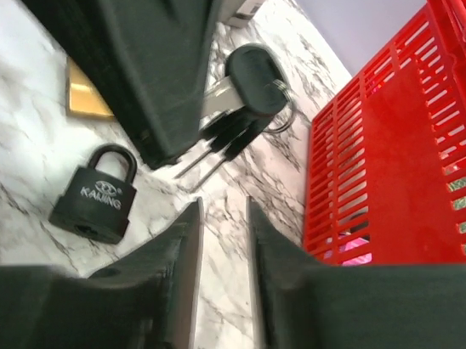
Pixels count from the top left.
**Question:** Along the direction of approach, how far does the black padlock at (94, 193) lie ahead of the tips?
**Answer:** 7.3 cm

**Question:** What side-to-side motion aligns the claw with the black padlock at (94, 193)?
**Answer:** left by 10.6 cm

